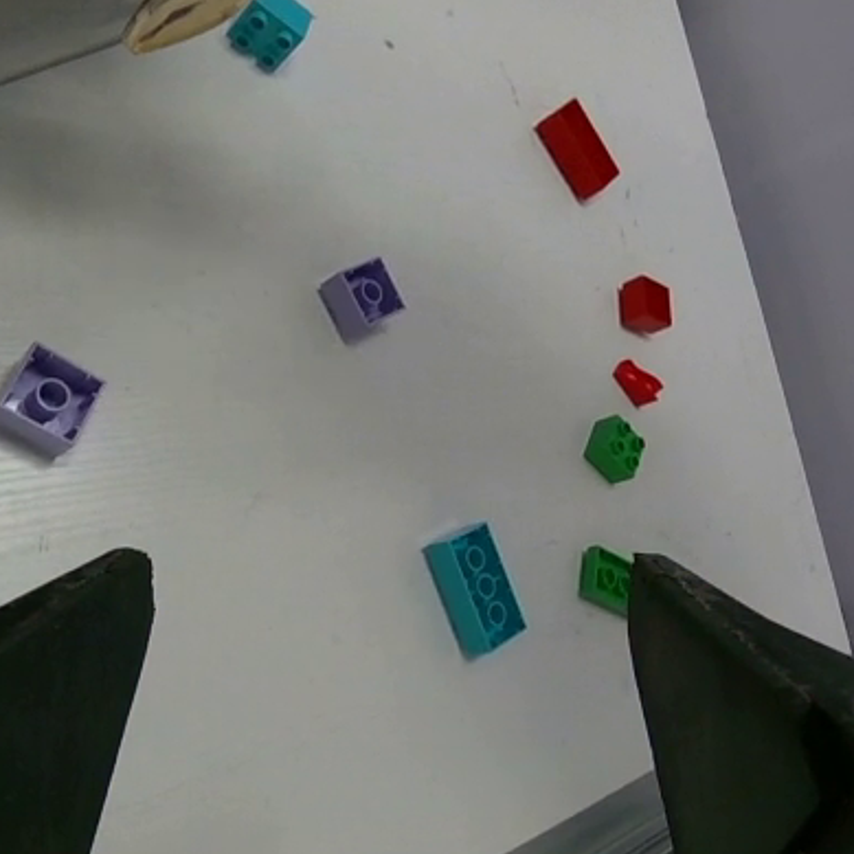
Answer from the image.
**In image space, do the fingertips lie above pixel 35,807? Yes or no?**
yes

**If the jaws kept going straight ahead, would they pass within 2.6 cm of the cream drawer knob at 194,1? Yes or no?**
no

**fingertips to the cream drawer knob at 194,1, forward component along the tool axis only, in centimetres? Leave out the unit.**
13.1

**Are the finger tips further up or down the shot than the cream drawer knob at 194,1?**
down

